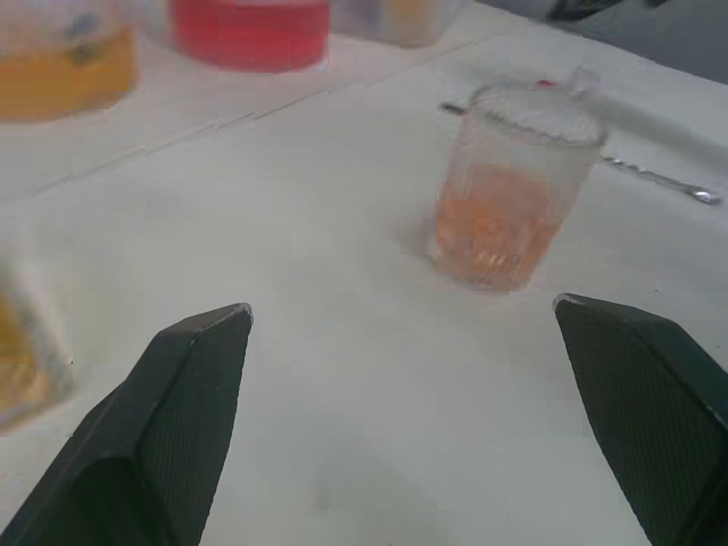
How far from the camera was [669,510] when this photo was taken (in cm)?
6.4

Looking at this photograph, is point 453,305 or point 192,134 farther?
point 192,134

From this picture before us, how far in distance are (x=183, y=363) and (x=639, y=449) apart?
73mm

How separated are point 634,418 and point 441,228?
18.5cm

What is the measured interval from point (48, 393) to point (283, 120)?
29.7 centimetres

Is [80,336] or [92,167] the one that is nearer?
[80,336]

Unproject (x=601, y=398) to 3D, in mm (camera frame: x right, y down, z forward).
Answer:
(44, 23, 82)

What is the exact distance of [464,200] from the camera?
232 millimetres

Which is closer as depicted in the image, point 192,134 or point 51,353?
point 51,353

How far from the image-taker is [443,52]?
1.885 ft

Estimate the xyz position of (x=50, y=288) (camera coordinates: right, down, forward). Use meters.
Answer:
(-0.168, 0.009, 0.239)

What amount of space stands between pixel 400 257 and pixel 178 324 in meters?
0.21

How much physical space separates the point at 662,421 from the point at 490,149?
16.5 cm

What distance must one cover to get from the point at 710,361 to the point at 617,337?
0.01 m

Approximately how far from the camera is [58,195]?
0.30 metres

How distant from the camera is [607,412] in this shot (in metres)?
0.08

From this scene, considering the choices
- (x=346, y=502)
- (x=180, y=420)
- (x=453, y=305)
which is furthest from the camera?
(x=453, y=305)

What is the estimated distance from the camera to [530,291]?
270 mm

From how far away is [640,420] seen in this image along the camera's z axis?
71 millimetres

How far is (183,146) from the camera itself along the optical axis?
36.1 centimetres

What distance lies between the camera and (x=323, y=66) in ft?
1.68

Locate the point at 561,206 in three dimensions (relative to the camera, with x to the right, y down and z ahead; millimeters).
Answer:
(101, -33, 230)

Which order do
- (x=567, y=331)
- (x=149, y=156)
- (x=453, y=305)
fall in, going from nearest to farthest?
(x=567, y=331) → (x=453, y=305) → (x=149, y=156)
